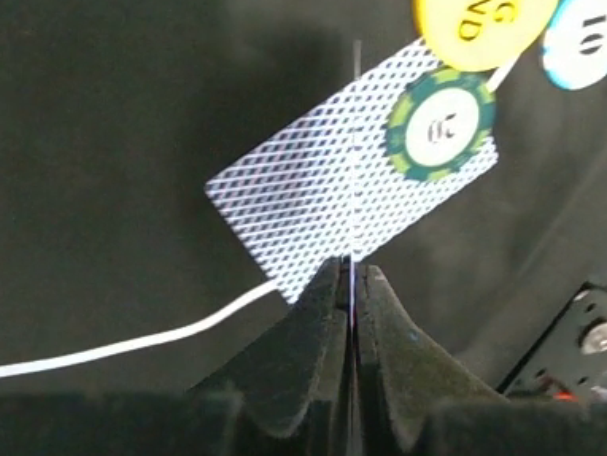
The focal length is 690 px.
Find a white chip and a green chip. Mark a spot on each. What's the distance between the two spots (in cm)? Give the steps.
White chip: at (591, 30), depth: about 23.1 cm
Green chip: at (442, 115), depth: about 21.9 cm
Difference in the image plane: about 6.0 cm
Depth difference = 23.1 - 21.9 = 1.2 cm
Distance = sqrt(difference in the image plane^2 + depth difference^2) = sqrt(6.0^2 + 1.2^2) = 6.1 cm
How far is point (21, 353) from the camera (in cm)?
19.0
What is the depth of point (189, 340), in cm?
21.7
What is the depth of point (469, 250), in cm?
26.3
